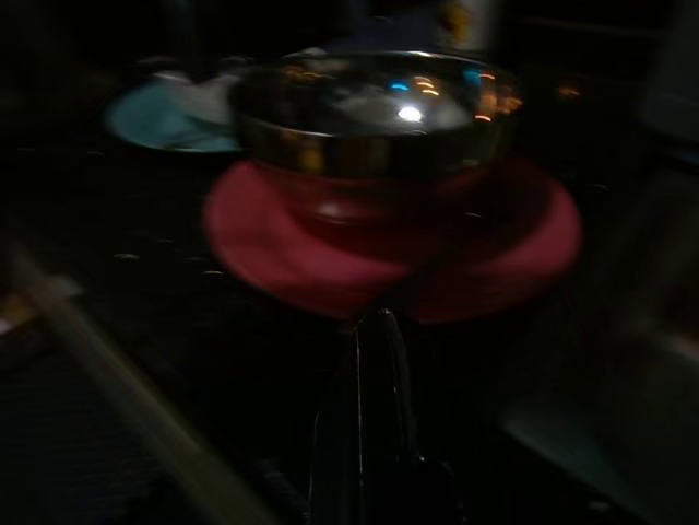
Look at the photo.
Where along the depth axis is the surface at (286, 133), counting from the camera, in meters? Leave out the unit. 0.196
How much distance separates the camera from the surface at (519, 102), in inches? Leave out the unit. 8.6
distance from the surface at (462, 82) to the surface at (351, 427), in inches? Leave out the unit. 9.8
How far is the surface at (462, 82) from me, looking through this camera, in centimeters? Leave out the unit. 26.9
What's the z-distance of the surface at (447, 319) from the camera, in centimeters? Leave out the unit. 19.4
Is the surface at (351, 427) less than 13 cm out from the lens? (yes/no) yes
